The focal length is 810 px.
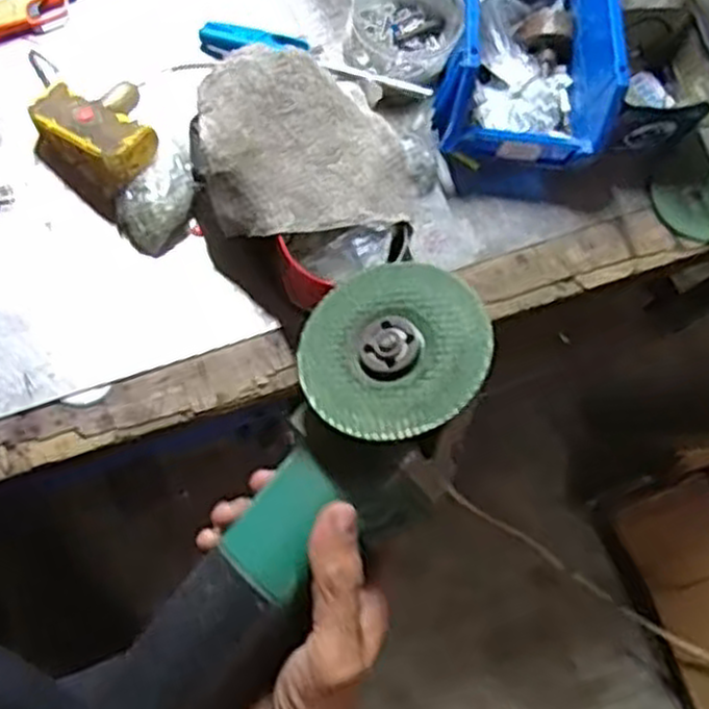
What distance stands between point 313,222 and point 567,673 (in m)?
1.049

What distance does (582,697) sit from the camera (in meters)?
1.434

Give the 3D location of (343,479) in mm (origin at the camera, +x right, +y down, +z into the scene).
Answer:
(-8, 58, 400)

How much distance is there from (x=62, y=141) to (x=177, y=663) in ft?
1.746

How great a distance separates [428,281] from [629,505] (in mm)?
1132

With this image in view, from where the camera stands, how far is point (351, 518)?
15.10 inches

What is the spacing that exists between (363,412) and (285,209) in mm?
351

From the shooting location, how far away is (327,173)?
2.301 ft

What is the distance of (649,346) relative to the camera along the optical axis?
1.541 metres

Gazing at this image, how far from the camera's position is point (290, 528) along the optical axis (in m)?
0.397

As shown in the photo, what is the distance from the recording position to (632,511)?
1.416 m

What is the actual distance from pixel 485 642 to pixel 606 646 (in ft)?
0.722

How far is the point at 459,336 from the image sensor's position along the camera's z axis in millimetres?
379

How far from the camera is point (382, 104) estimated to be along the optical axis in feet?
2.694

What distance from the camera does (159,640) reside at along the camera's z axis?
38.8 centimetres

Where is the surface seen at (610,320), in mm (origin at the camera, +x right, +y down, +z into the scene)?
(414, -65, 1430)

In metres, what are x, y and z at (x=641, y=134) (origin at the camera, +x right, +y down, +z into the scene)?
(0.283, -0.225, 0.854)
